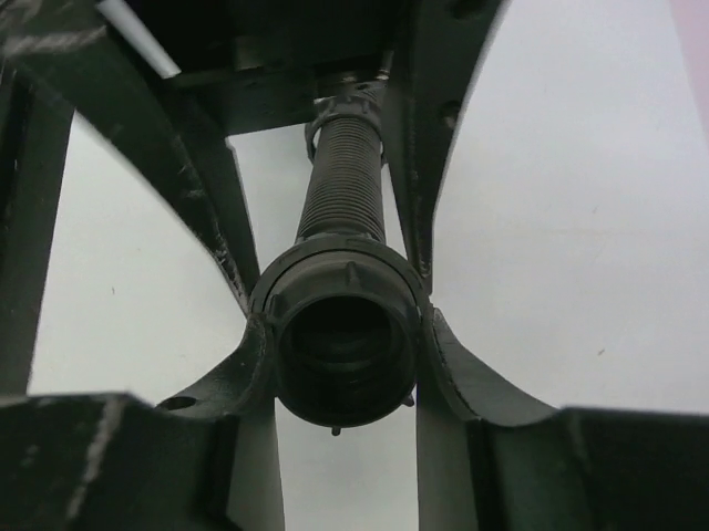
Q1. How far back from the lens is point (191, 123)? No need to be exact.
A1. About 13 cm.

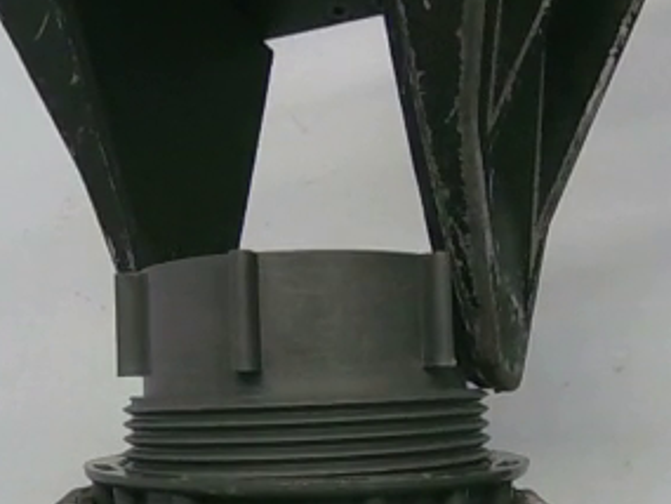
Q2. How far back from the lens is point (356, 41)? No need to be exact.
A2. About 54 cm.

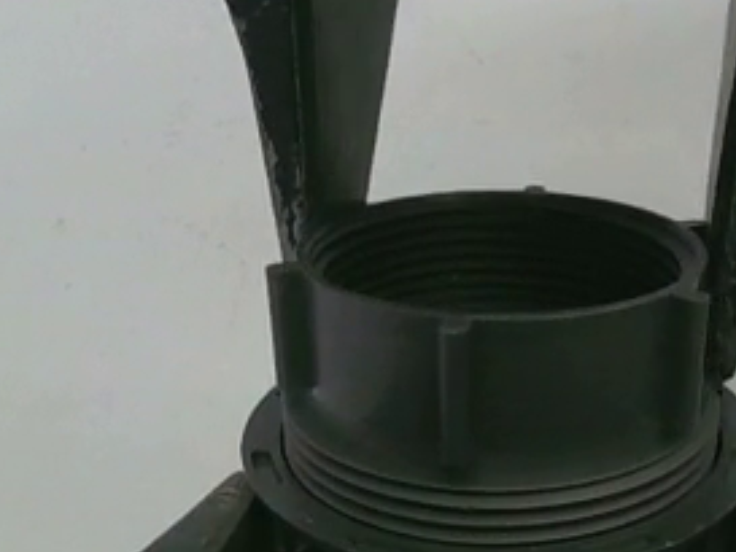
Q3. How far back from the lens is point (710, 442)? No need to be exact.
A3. About 12 cm.

